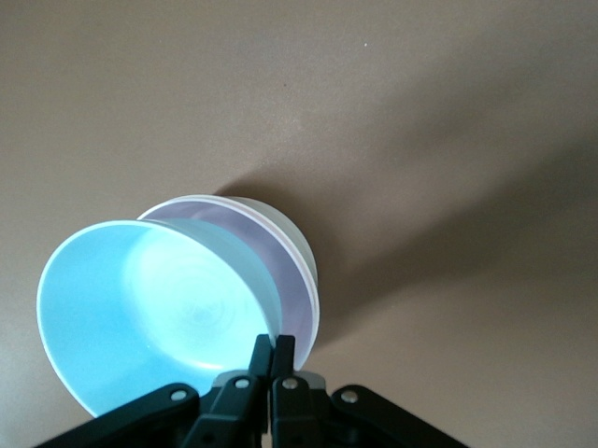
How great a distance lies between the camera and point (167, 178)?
0.246 m

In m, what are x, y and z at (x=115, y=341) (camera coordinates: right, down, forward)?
(-0.099, 0.062, 0.192)

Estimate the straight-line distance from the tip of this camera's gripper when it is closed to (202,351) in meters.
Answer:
0.064

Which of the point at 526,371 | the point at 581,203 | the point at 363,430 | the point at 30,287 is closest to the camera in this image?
the point at 363,430

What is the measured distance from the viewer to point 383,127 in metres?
0.200

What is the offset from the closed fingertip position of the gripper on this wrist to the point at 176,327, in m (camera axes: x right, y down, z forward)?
(-0.061, -0.002, 0.042)

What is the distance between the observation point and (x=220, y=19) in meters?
0.206

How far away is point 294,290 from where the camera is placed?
207mm

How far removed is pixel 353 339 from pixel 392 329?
2.7 centimetres

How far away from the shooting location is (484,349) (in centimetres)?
22.1

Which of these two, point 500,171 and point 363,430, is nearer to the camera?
point 363,430

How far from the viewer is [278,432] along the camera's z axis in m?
0.089

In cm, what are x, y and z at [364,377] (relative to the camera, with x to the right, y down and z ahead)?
(4.4, 10.6, 25.0)

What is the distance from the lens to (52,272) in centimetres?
16.3

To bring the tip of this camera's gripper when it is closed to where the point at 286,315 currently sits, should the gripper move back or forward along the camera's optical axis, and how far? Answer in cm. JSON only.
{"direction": "forward", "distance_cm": 4.0}

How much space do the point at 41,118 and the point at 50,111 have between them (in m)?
0.011

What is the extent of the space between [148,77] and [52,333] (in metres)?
0.158

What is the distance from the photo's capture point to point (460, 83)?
0.184 meters

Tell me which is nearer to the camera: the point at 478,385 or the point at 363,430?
the point at 363,430

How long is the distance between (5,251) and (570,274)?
1.375 ft

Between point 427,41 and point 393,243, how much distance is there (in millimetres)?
110

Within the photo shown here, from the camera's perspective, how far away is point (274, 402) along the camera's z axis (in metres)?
0.108

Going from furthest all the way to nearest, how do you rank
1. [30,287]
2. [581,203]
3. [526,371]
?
[30,287] > [526,371] > [581,203]

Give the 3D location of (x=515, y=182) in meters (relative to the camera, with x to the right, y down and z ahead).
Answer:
(0.114, -0.023, 0.191)

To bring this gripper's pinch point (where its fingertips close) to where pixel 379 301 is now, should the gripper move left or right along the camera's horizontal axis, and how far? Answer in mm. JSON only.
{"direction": "right", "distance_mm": 61}

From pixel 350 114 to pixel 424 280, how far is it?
0.108 metres

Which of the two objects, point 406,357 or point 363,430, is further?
point 406,357
